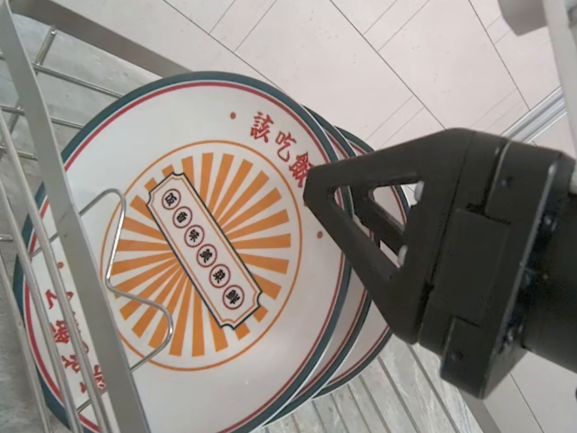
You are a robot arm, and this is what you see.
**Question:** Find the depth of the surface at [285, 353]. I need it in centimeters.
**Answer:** 20.3

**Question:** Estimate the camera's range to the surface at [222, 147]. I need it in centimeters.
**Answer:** 25.2

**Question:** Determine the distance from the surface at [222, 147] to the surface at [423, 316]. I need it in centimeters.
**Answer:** 15.1

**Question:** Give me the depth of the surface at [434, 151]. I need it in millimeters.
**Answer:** 142

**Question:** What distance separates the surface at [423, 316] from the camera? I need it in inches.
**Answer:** 5.5

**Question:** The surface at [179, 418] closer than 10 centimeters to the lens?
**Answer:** No.

